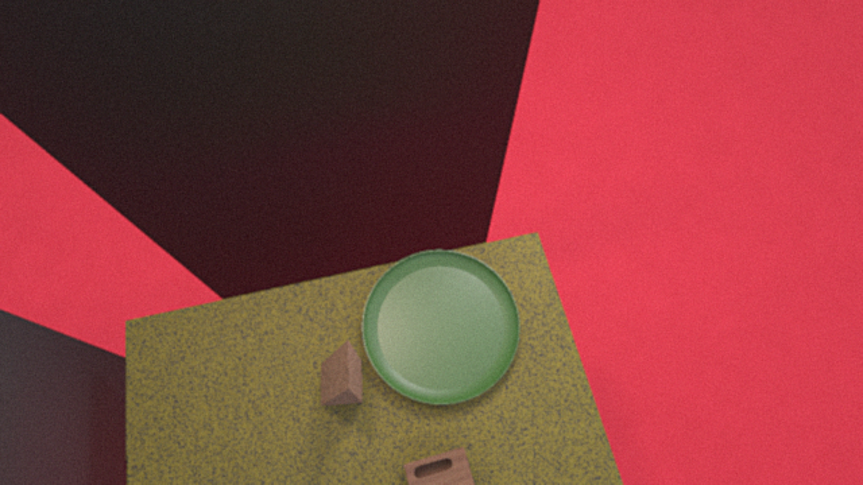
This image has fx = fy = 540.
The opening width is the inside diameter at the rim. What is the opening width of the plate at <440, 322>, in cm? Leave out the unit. 22.4
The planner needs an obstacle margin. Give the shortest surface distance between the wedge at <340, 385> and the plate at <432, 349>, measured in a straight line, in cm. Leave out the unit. 1.2
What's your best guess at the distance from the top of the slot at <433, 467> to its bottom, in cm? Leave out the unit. 1.9
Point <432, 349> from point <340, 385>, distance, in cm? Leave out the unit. 16.1
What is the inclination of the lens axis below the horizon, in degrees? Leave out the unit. 67
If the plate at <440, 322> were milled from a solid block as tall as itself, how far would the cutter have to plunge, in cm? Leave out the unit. 1.5
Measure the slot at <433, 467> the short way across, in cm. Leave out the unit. 1.4
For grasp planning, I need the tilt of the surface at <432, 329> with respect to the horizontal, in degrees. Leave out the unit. 0
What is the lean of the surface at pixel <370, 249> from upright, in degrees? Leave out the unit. 0
